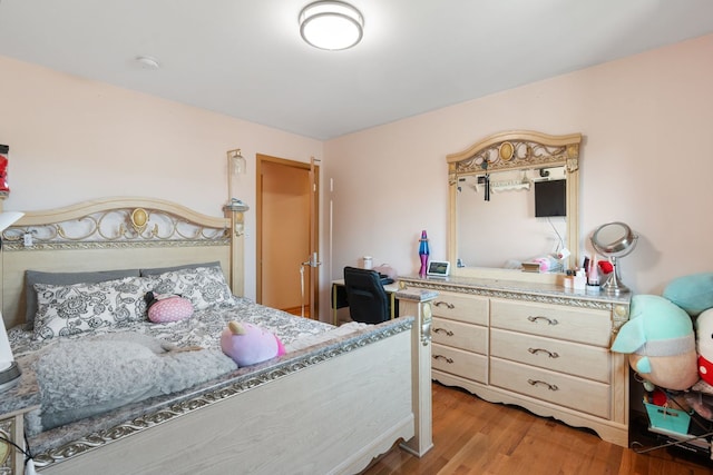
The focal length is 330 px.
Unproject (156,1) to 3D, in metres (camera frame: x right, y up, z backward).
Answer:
(-1.00, 1.18, -1.66)

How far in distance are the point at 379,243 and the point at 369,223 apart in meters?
0.27

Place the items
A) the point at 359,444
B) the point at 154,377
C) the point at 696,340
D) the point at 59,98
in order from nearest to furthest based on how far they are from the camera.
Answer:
the point at 154,377 → the point at 359,444 → the point at 696,340 → the point at 59,98

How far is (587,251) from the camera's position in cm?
240

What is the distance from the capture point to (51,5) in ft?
5.55

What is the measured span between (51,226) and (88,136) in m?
0.72

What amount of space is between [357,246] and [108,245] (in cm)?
233

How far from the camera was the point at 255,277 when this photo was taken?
140 inches

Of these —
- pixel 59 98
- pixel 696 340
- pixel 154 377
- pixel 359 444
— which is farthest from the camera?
pixel 59 98

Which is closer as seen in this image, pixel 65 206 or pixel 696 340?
pixel 696 340

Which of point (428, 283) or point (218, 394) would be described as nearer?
point (218, 394)

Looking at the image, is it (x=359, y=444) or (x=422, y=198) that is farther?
(x=422, y=198)

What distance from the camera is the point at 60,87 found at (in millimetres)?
2410

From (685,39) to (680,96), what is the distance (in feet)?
1.10

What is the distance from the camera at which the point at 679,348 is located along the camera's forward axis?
5.64 feet

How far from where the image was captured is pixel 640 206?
219 centimetres

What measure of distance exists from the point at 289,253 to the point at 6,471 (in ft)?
14.4

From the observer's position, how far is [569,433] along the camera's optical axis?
6.74 ft

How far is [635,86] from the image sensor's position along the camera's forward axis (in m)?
2.21

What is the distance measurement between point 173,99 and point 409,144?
2205 millimetres

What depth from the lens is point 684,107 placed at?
205 cm

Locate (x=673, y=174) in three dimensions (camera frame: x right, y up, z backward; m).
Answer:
(1.97, 0.40, -2.08)

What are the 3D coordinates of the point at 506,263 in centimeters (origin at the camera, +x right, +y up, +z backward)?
(123, -21, -274)
